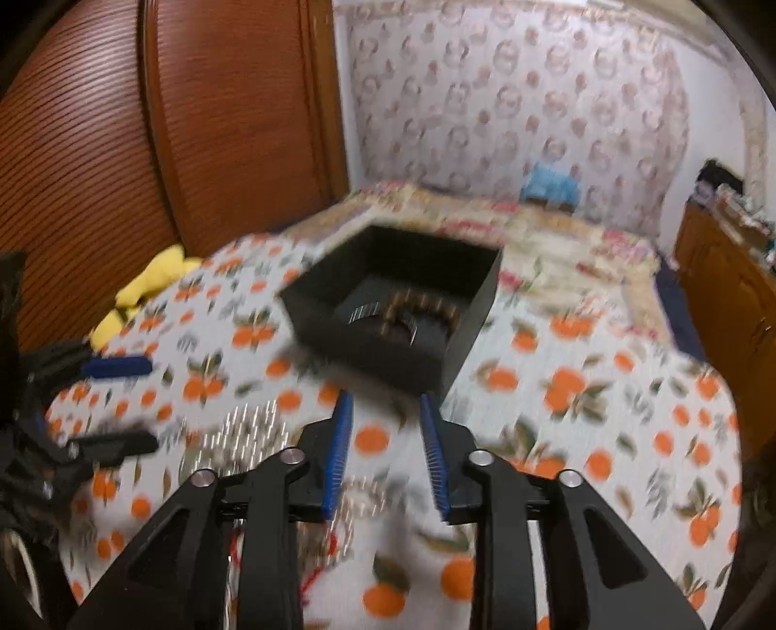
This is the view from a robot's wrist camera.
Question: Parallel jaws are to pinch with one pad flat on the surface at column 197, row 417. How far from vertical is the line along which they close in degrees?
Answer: 0 deg

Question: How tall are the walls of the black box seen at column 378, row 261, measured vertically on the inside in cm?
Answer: 5.0cm

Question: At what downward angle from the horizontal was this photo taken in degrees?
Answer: 41 deg

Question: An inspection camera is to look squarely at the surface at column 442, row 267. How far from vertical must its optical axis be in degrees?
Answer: 78 deg

